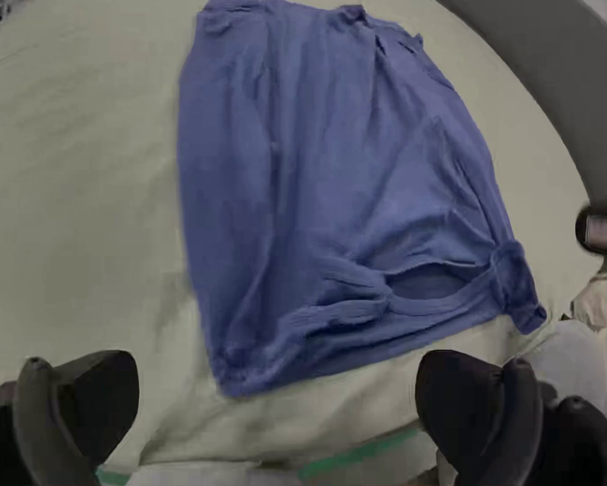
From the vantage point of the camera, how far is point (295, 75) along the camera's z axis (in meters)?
0.237

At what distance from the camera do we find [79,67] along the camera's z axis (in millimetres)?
175

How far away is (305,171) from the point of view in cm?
19.5

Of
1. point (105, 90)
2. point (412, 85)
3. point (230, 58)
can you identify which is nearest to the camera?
point (105, 90)

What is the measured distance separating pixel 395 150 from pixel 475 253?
0.128m

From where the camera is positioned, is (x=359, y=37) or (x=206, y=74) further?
(x=359, y=37)

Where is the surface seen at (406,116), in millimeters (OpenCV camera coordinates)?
(123, -144, 259)

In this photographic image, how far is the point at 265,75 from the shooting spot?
0.226 meters

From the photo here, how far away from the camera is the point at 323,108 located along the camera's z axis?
22.5cm

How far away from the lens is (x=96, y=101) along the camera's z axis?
16.9 centimetres

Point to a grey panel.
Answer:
(565, 69)

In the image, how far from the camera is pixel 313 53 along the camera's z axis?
26.3 cm

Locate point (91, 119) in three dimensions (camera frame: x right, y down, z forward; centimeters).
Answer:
(-19.5, -11.5, 16.2)

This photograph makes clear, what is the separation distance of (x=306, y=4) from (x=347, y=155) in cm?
38.8

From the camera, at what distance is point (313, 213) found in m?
0.183

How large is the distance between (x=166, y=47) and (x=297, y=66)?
16.3cm

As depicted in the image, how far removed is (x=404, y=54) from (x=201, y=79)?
1.088 ft

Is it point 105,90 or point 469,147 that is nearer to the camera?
point 105,90
